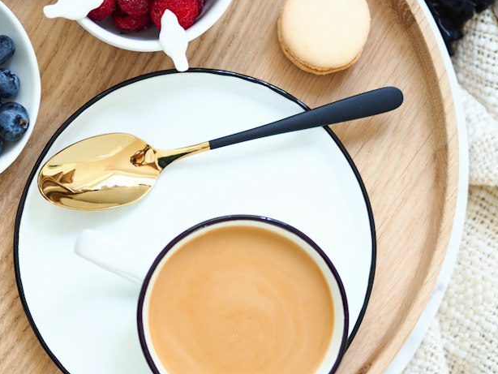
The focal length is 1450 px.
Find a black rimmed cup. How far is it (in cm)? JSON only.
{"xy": [160, 371], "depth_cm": 62.1}
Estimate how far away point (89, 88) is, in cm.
67.7
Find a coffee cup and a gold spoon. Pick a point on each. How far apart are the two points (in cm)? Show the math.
Coffee cup: pixel (237, 314), depth ≈ 63.2 cm
Gold spoon: pixel (141, 161), depth ≈ 65.8 cm
Offset in the image plane ≈ 7.8 cm
Depth offset = 65.8 - 63.2 = 2.6 cm
Total distance = sqrt(offset in the image plane^2 + depth offset^2) = sqrt(7.8^2 + 2.6^2) = 8.2 cm
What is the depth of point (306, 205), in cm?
66.4
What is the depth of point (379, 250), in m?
0.674
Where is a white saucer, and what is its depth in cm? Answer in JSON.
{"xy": [173, 206], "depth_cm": 66.5}
